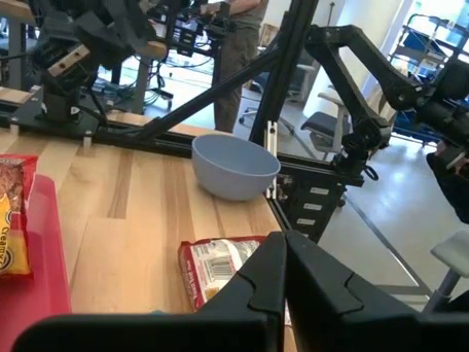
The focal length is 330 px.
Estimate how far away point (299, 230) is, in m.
0.799
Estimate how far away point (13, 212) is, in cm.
29.7
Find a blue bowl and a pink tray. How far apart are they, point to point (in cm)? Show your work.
Blue bowl: pixel (247, 175), depth ≈ 49.4 cm
Pink tray: pixel (30, 298), depth ≈ 29.2 cm
Difference in the image plane ≈ 22.0 cm
Depth difference = 49.4 - 29.2 = 20.2 cm
Total distance = √(difference in the image plane² + depth difference²) = √(22.0² + 20.2²) = 29.9 cm
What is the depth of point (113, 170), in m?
0.530
